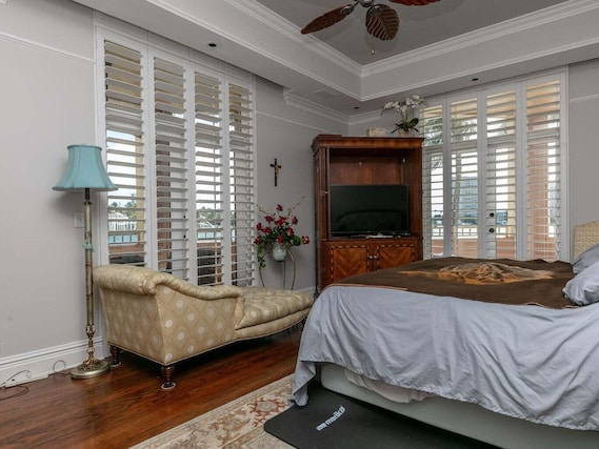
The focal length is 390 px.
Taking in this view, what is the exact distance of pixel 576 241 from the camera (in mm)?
4072

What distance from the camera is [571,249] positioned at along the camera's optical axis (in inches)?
165

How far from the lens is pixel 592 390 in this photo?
1437 mm

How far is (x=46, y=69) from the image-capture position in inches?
117

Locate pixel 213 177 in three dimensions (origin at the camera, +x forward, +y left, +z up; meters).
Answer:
(4.10, 0.91, 0.50)

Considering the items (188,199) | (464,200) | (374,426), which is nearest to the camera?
(374,426)

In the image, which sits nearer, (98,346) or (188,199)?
(98,346)

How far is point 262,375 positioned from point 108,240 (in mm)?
1703

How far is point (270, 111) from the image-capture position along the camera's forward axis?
483cm

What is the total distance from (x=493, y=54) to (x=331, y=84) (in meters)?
1.83

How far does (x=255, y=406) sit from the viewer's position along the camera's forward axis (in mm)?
2353

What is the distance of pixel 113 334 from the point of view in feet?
10.00

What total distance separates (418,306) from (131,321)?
6.67 feet

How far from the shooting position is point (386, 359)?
197 cm

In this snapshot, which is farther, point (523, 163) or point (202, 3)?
point (523, 163)

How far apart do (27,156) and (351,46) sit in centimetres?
354

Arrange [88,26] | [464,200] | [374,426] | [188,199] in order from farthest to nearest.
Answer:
[464,200], [188,199], [88,26], [374,426]

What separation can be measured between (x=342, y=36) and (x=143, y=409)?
13.3 feet

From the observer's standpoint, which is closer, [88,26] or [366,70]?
[88,26]

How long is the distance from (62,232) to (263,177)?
2.27 m

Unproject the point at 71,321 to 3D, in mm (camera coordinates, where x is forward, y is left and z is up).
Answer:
(3078, 1788, -759)

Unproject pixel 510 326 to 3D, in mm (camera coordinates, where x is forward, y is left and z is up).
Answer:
(1662, -915, -444)

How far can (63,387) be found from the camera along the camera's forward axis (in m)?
2.69
